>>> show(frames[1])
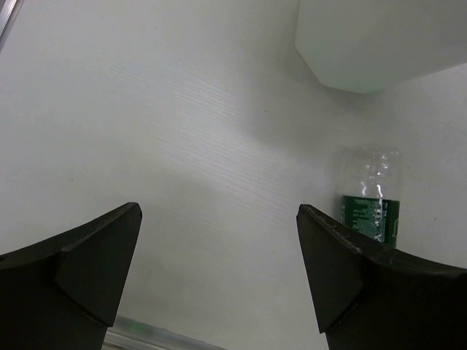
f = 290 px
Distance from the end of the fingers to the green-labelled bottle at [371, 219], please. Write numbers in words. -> two hundred thirty-one millimetres
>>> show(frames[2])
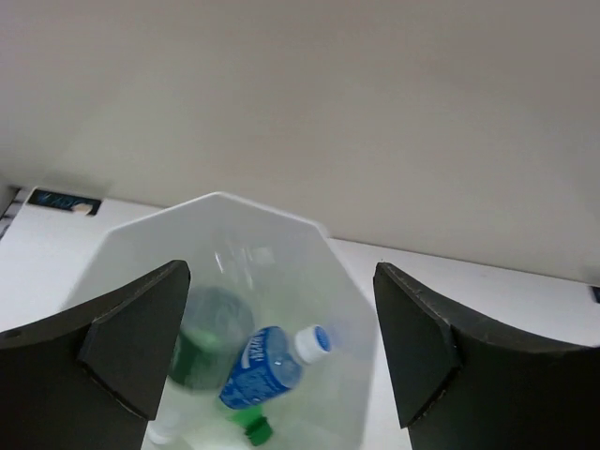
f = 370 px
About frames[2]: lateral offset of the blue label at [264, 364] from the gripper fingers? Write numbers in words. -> left by twenty-one millimetres
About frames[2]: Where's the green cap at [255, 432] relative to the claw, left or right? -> left
